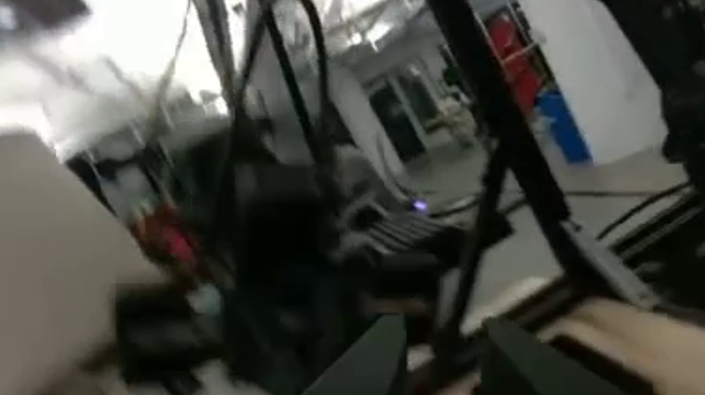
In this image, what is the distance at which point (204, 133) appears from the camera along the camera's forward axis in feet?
1.254

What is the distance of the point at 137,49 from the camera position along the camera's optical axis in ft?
11.573

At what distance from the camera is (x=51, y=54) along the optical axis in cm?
346.1

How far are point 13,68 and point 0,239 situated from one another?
3.431 m

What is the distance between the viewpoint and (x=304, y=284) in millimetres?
350

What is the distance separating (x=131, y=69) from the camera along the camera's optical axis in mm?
3561

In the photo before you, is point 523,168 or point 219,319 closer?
point 219,319

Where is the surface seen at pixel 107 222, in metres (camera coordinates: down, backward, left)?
(0.024, -0.562, 0.222)

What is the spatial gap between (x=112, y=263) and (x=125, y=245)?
2.3 centimetres

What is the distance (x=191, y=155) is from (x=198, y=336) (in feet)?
0.373

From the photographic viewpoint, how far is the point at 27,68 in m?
3.473

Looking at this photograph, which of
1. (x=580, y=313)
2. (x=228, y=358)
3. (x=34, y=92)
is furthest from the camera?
(x=34, y=92)

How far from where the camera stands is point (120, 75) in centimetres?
355.1

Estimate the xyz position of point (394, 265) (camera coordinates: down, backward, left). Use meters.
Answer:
(0.041, -0.361, -0.026)

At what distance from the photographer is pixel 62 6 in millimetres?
3368

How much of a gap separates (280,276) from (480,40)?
47.9 cm

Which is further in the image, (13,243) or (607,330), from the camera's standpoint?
(607,330)

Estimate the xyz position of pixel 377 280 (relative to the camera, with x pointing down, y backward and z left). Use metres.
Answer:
(0.050, -0.359, -0.015)

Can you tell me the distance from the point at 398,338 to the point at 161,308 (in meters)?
0.270

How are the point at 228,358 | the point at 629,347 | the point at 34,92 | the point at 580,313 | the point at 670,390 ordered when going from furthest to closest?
1. the point at 34,92
2. the point at 580,313
3. the point at 629,347
4. the point at 670,390
5. the point at 228,358

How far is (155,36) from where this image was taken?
11.563 feet

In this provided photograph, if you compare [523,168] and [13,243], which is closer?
[13,243]

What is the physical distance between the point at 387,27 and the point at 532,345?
4.129 metres
